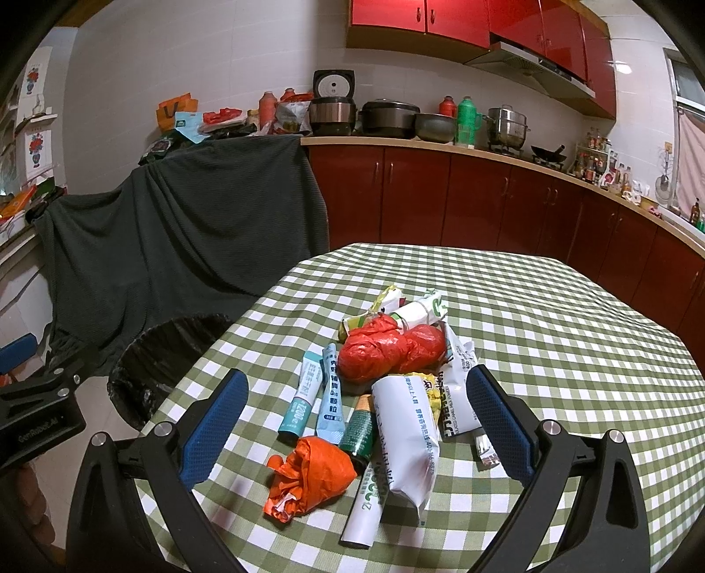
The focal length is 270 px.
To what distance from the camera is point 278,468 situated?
128 millimetres

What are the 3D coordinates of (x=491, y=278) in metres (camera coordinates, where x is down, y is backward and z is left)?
(-0.031, -0.421, -0.232)

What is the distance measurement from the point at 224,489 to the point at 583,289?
2.067 ft

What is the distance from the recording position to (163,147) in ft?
3.502

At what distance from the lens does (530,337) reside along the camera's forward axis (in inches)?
10.66

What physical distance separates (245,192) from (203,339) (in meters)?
1.011

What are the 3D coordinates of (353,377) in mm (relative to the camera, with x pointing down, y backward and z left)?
(62, -203, 2)

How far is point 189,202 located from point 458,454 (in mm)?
1477

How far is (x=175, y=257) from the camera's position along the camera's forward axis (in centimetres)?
123.4

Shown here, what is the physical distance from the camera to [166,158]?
1.048 metres

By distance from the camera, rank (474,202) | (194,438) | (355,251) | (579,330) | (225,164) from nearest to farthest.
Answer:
(194,438)
(579,330)
(355,251)
(225,164)
(474,202)

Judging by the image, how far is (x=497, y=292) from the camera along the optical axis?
363mm

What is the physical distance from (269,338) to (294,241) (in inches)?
44.54

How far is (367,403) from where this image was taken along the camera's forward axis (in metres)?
0.182

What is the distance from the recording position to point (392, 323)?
229 millimetres

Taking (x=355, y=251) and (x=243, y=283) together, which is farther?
(x=243, y=283)

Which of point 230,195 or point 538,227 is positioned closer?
point 230,195

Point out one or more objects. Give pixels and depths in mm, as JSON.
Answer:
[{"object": "white printed wrapper", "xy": [406, 437], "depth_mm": 141}, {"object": "orange crumpled bag", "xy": [313, 476], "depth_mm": 123}, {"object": "red plastic bag", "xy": [392, 353], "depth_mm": 207}, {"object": "trash bin", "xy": [163, 366], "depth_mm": 359}, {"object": "desk", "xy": [551, 309], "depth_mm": 320}, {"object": "small dark green bottle", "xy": [359, 432], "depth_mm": 162}]
